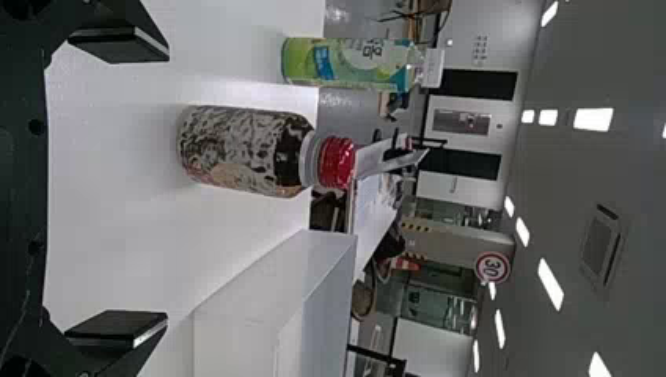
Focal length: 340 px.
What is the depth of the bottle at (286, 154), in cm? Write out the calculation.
True size: about 13.2 cm
Edges: (178, 145), (353, 161)
Size in pixels = sqrt((353 - 178)^2 + (161 - 145)^2) = 176 px
Distance = focal length * true size / size in pixels = 340 * 13.2 / 176 = 25.5 cm
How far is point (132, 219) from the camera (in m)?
0.239
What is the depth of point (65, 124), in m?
0.186
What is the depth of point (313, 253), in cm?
45.2
